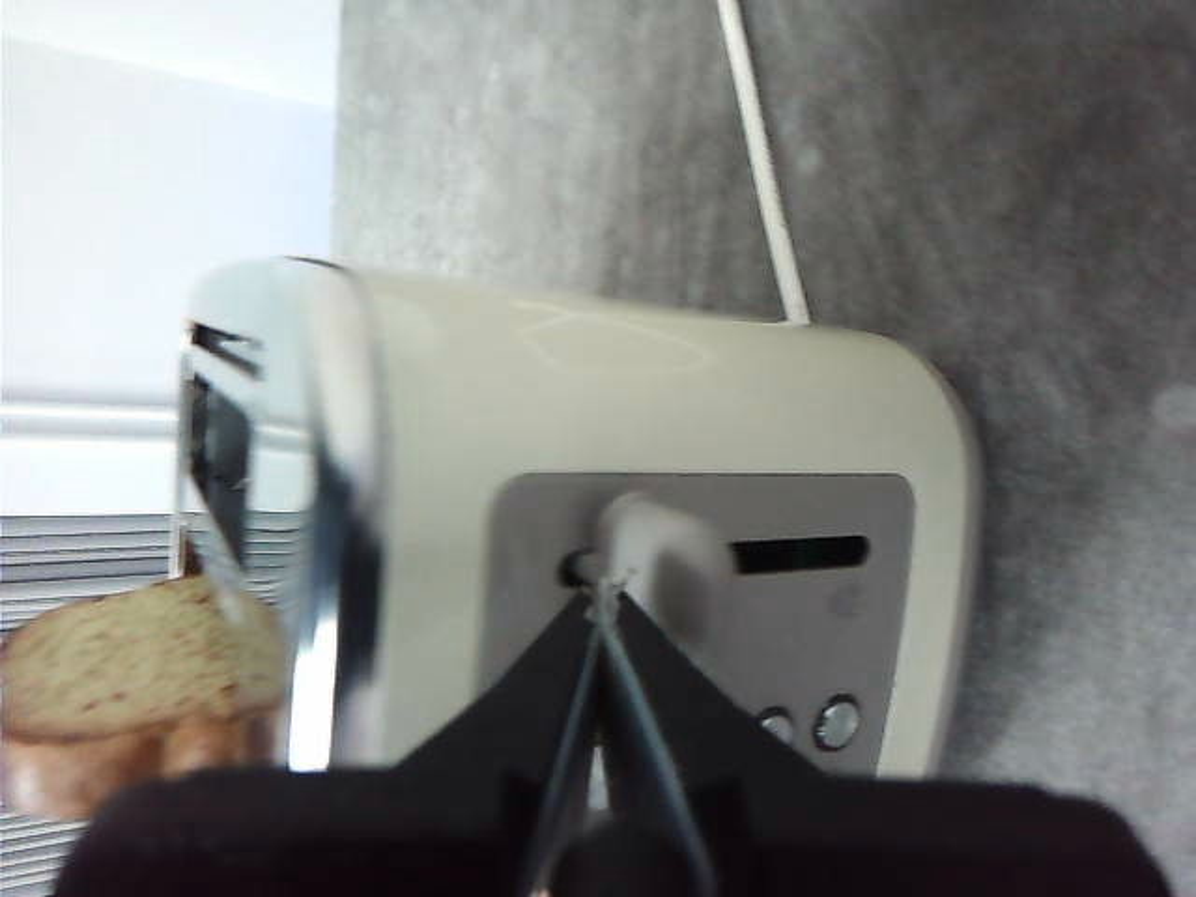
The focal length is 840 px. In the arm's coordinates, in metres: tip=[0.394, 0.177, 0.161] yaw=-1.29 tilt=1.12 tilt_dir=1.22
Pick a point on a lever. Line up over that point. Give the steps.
Lever: pixel (645, 539)
Where the gripper would land: (1110, 615)
Gap right in the picture ≈ -0.012 m
Gap up in the picture ≈ 0.013 m
Picture right, in the arm's axes = (cos(yaw), sin(yaw)) = (cos(-1.29), sin(-1.29)) = (0.277, -0.961)
Picture up, in the arm's axes = (-sin(yaw), cos(yaw)) = (0.961, 0.277)
Move = gap right · picture right + gap up · picture up = -0.012 · (0.277, -0.961) + 0.013 · (0.961, 0.277) = (0.009, 0.015) m
Goal = tip + move = (0.394, 0.177) + (0.009, 0.015) = (0.403, 0.192) m
Distance to move = √(0.009² + 0.015²) = 0.017 m
Lined up before moving (within 0.02 m)? 0.017 < 0.02, so yes
